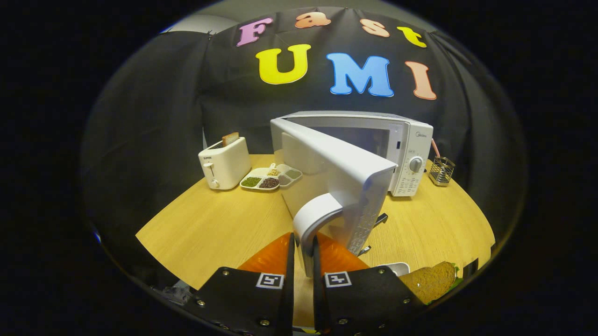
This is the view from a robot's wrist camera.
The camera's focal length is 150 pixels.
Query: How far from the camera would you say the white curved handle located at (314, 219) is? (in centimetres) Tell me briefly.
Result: Close to 10.9 cm.
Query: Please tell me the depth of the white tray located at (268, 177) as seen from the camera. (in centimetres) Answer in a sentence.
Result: It's about 55.3 cm away.
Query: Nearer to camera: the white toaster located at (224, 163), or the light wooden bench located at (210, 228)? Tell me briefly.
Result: Should be the light wooden bench.
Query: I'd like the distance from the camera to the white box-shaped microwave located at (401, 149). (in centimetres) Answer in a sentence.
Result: I'd estimate 31.6 cm.
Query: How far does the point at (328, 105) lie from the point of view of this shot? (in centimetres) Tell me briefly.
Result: Approximately 68.9 cm.
